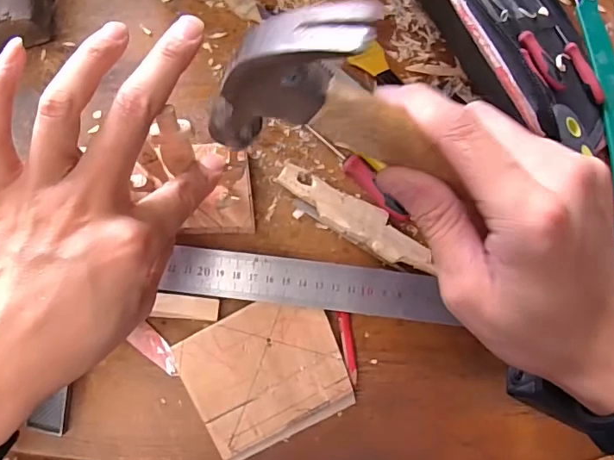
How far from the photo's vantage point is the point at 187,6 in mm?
370

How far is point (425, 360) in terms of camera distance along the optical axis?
334 millimetres

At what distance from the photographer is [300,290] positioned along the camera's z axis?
0.316 meters

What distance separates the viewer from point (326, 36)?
0.163 metres

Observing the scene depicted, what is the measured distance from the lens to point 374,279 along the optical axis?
0.322 m

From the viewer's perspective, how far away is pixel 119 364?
300mm

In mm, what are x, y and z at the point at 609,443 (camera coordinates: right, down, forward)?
(148, 91, 205)

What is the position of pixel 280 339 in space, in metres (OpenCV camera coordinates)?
(-0.015, 0.064, 0.309)

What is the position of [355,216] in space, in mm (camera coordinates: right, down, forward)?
(30, -9, 331)

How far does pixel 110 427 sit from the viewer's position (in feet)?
0.961

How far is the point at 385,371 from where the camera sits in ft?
1.080

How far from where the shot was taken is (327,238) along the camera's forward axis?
1.115 ft
